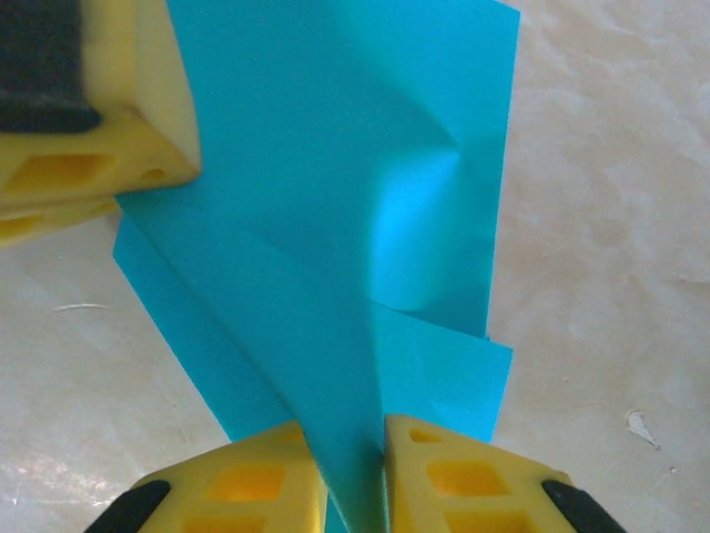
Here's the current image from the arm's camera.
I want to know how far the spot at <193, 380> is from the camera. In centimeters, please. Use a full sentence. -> The distance from the camera to the spot at <193, 380> is 10.8 cm.
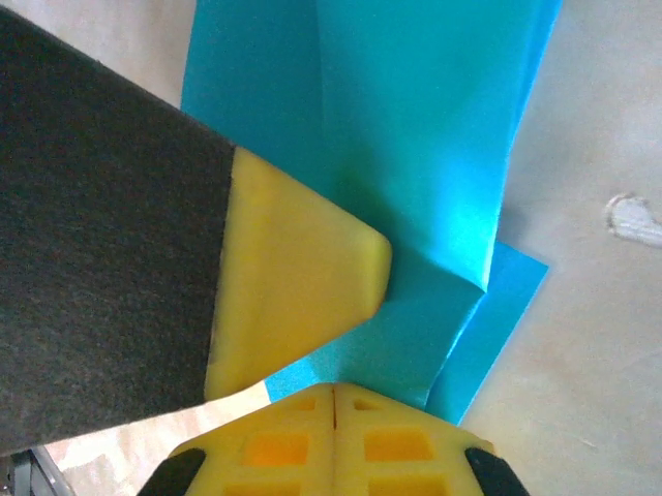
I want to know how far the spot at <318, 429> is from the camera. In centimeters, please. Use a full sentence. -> The distance from the camera to the spot at <318, 429> is 7.0 cm.
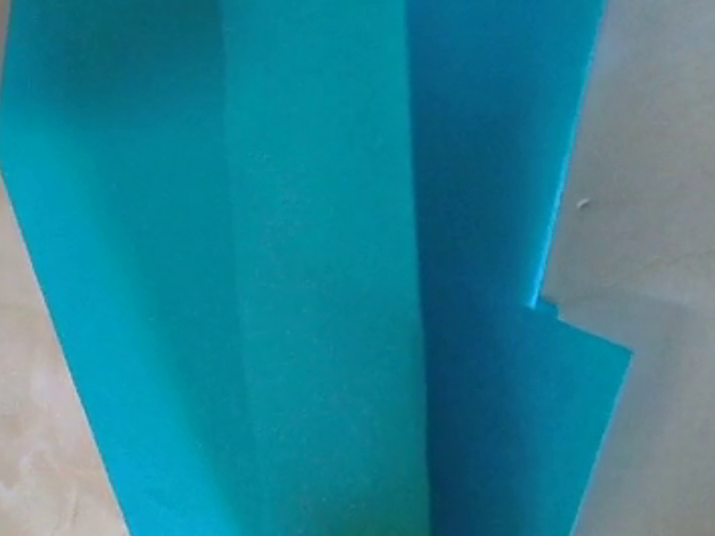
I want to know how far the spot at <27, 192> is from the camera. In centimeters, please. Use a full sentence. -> The distance from the camera to the spot at <27, 192> is 12.6 cm.
